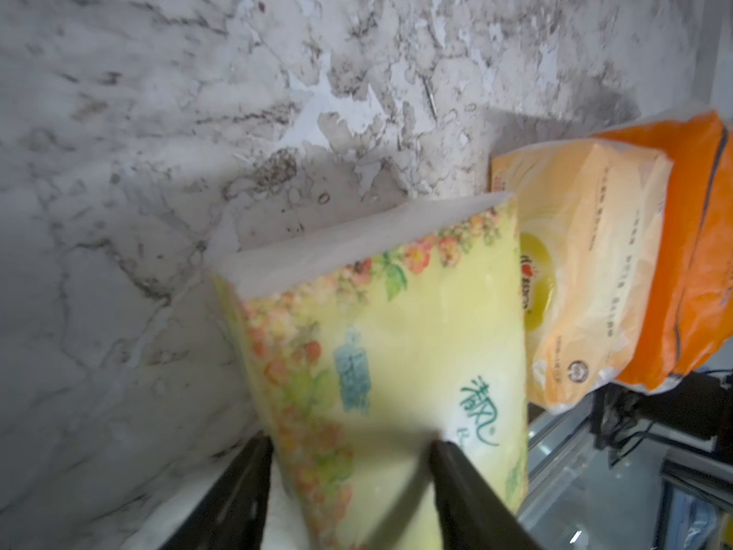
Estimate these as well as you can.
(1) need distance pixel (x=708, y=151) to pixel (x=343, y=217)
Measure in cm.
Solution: 20.1 centimeters
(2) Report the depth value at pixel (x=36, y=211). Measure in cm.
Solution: 6.9 centimeters
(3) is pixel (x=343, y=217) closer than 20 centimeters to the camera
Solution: Yes
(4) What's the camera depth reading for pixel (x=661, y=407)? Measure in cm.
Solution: 31.6 centimeters
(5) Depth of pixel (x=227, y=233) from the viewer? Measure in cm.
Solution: 9.6 centimeters
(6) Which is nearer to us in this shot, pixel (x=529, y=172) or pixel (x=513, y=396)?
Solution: Pixel (x=513, y=396)
